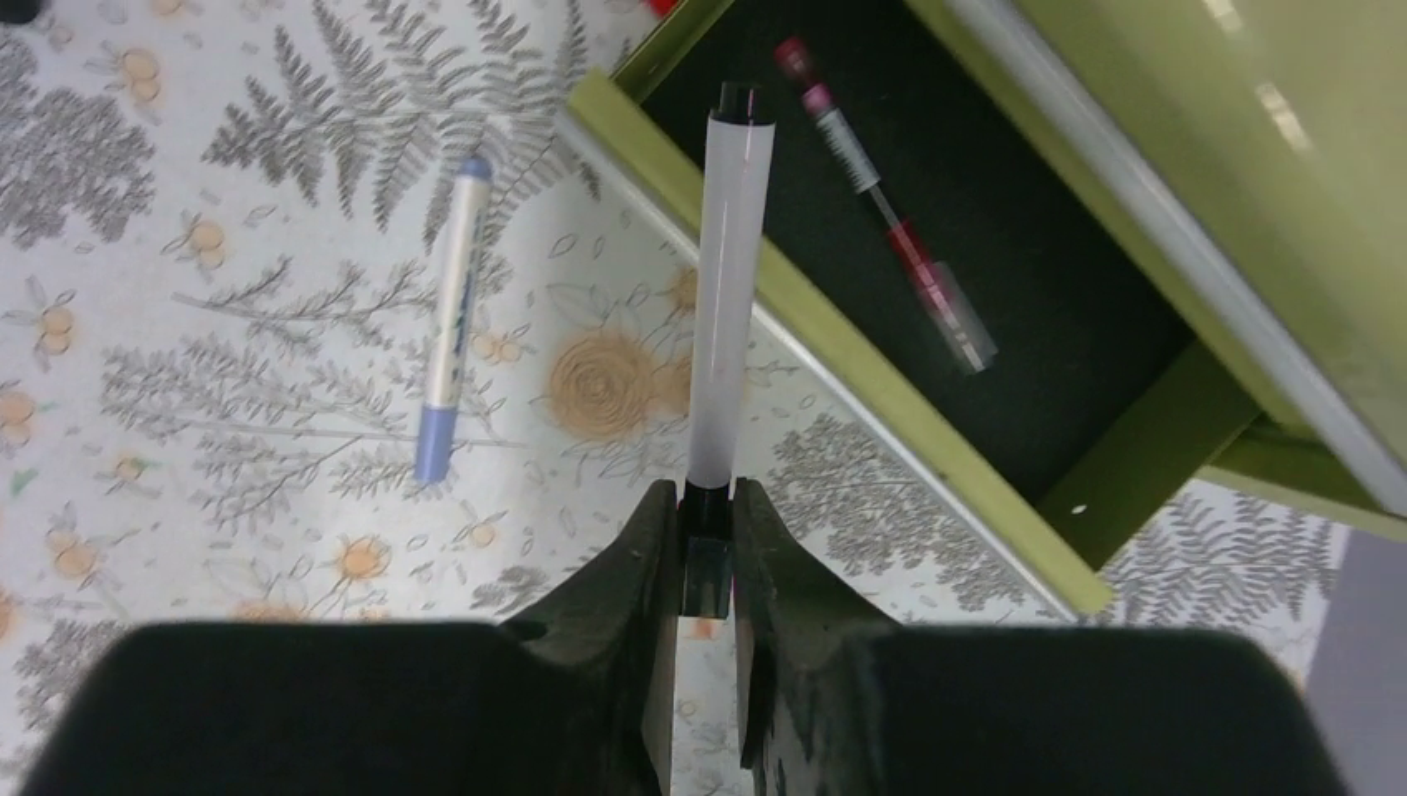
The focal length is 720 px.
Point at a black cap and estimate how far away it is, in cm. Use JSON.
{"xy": [740, 108], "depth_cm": 11.4}
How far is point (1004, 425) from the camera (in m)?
0.296
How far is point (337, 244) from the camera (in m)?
0.267
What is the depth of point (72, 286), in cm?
25.7
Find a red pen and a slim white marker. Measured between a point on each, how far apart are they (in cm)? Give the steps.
Red pen: pixel (944, 302), depth ≈ 27.4 cm
Slim white marker: pixel (477, 173), depth ≈ 26.3 cm
Difference in the image plane ≈ 18.1 cm
Depth difference = 27.4 - 26.3 = 1.1 cm
Straight-line distance = √(difference in the image plane² + depth difference²) = √(18.1² + 1.1²) = 18.1 cm
